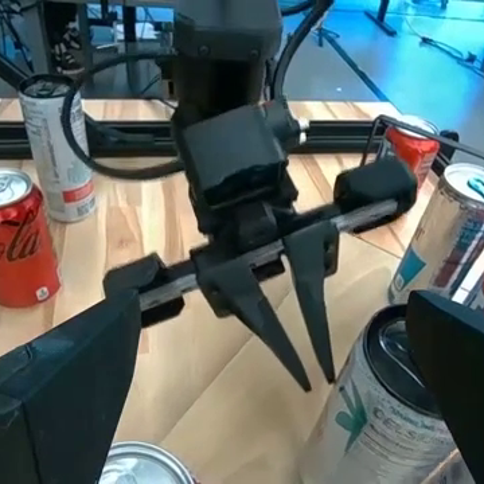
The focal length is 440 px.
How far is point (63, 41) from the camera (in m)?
1.56
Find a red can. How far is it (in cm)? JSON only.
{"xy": [2, 214], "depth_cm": 34.0}
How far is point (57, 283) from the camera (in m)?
0.42
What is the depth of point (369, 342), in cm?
18.1
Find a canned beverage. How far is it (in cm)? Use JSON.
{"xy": [475, 194], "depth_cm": 31.3}
